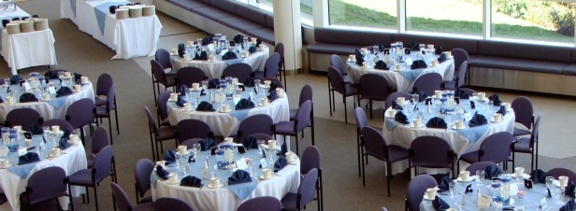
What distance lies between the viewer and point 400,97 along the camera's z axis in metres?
11.4

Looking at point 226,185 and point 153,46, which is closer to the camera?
point 226,185

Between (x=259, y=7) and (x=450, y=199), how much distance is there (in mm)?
10942

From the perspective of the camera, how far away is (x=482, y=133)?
34.1ft

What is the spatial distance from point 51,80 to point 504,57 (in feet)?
22.9

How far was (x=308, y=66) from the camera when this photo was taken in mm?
16485

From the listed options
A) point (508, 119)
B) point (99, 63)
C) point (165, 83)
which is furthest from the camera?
point (99, 63)

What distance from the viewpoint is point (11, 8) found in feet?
63.0

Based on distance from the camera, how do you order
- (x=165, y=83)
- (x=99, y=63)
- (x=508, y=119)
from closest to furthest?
(x=508, y=119)
(x=165, y=83)
(x=99, y=63)

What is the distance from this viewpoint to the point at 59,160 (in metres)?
10.4

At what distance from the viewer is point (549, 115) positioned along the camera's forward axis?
43.6 ft

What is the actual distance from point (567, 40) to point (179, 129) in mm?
6807

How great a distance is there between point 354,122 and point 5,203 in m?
5.13

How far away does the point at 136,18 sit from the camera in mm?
18024

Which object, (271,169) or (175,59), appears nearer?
(271,169)

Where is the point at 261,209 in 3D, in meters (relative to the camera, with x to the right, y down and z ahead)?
(-0.25, 0.98, 8.76)

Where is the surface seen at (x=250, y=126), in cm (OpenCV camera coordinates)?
(-45, 25, 1126)

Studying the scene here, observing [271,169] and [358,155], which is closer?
[271,169]

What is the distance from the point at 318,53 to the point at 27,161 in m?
6.93

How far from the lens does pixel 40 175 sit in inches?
394

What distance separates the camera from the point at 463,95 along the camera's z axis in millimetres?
11437

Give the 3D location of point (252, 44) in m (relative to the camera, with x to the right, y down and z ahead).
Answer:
(-0.57, -0.97, 14.91)

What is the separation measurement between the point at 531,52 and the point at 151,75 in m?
6.22
